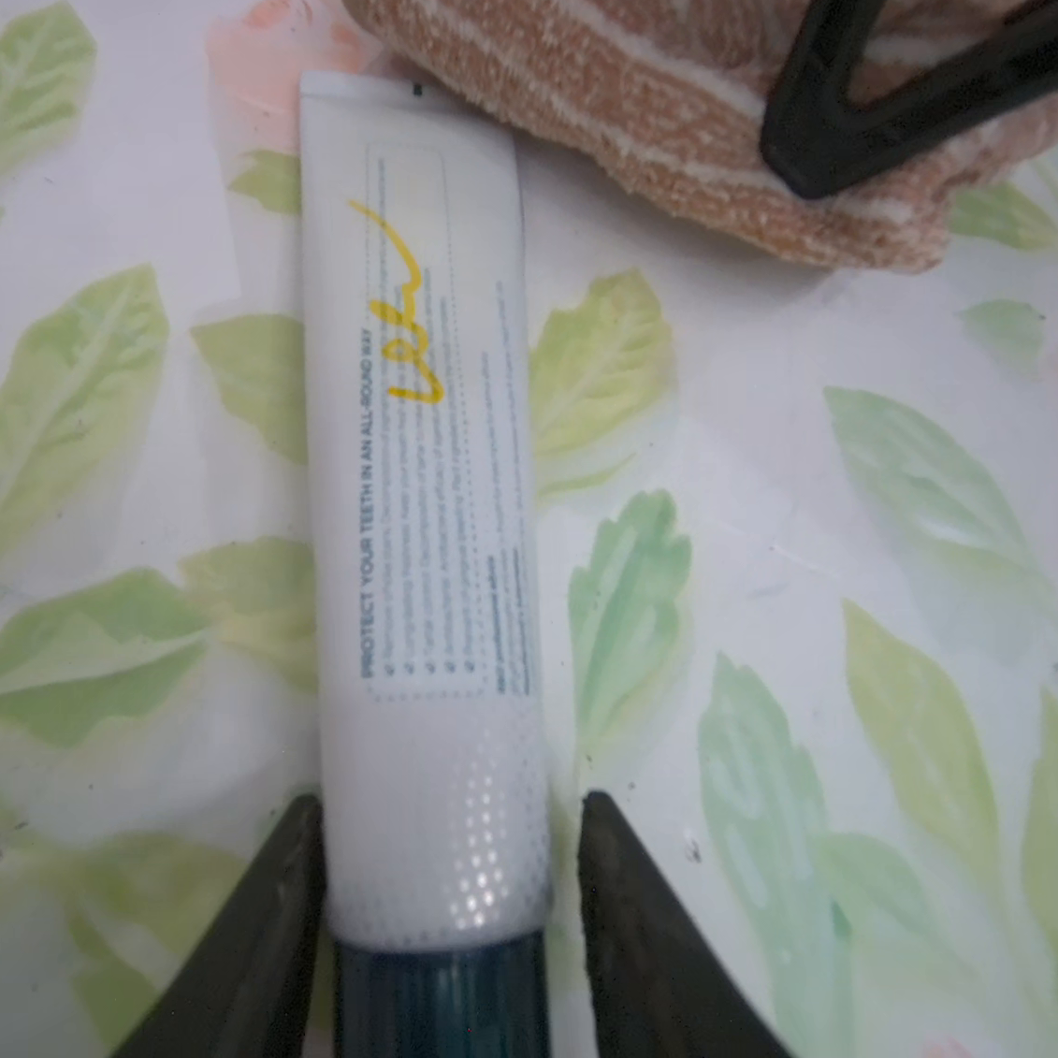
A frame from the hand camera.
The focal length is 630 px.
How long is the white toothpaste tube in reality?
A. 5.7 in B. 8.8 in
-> A. 5.7 in
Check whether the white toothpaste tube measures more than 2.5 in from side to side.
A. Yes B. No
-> B. No
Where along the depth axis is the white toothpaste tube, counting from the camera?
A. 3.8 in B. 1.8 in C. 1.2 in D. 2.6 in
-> A. 3.8 in
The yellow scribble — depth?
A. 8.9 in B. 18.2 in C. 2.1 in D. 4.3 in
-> D. 4.3 in
